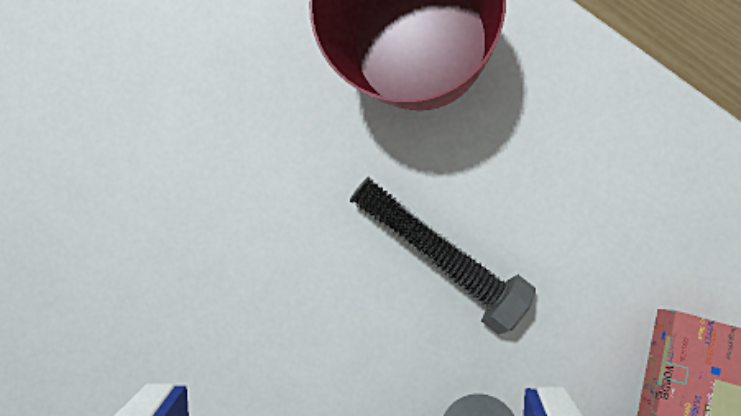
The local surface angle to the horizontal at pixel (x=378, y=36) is 0 degrees.
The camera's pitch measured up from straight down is 10 degrees.
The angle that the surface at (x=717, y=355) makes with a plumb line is 78 degrees.
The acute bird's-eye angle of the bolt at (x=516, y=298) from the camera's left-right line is 37 degrees.
